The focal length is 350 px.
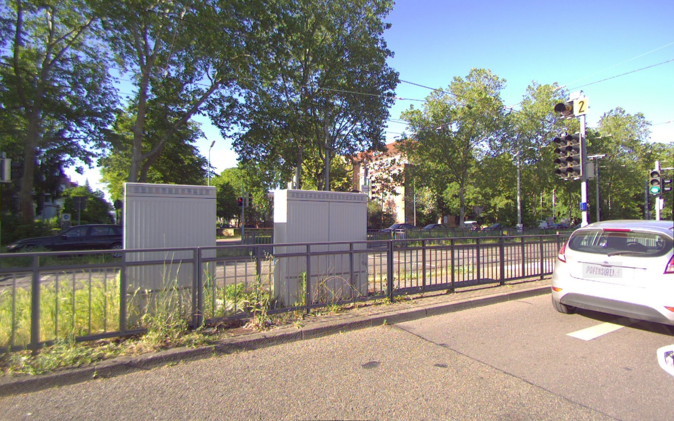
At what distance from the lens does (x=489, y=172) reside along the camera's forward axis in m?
43.6

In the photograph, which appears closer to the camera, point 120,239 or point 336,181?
point 120,239

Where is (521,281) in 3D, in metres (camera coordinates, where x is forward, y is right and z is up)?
(6.90, 3.63, -1.31)

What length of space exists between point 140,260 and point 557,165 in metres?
9.94

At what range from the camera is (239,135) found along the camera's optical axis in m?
22.0

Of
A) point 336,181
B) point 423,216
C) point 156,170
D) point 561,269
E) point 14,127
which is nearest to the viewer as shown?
point 561,269

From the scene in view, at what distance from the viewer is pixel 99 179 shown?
48.9m

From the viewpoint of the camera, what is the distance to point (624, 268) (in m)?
4.53

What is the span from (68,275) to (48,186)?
40587 millimetres

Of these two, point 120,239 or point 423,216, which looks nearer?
point 120,239

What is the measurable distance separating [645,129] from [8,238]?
69.1 m

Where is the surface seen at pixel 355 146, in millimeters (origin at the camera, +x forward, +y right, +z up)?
(32754, 1531, 6074)

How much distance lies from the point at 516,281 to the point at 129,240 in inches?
261

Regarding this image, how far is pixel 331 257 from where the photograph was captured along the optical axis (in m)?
4.95

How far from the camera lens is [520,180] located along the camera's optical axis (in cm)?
4146

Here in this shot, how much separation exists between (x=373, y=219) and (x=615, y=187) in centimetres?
4350

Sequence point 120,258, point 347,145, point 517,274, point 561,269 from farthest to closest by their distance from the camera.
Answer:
point 347,145 → point 517,274 → point 561,269 → point 120,258

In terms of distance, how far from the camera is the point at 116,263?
355 cm

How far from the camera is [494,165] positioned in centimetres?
4263

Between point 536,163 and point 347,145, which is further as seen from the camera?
point 536,163

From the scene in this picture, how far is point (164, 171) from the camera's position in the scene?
128ft

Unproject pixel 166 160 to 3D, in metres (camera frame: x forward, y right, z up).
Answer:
(38.62, -19.29, 5.63)

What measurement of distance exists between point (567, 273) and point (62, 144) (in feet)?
94.6
